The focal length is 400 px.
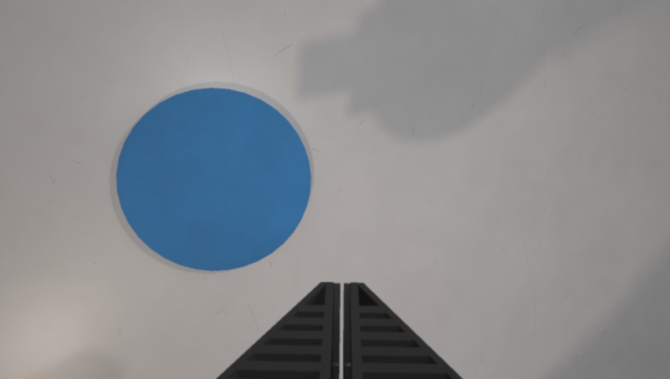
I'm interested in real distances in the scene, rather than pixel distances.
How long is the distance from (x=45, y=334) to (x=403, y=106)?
0.701 feet

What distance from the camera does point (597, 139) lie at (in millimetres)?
261

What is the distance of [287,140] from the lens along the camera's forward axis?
20.3 cm

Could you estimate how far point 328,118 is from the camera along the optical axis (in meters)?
0.21

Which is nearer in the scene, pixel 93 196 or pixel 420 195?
pixel 93 196

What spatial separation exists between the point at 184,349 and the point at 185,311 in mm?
22

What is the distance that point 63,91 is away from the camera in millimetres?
176

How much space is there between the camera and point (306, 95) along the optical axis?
8.06 inches

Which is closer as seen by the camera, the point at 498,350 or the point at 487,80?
the point at 487,80

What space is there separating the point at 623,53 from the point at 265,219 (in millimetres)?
242

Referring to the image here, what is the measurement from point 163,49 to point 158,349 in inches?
5.98

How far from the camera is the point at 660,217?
292 millimetres

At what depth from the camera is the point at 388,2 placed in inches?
8.09

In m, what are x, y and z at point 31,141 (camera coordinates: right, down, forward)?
(-0.133, -0.021, 0.177)

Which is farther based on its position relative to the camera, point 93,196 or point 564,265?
point 564,265

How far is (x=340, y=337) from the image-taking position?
24.2 cm

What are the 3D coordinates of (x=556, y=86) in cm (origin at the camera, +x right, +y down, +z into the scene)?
(13.4, -6.2, 24.4)

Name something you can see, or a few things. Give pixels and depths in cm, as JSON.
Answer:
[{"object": "coaster", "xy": [213, 179], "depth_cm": 19.8}]
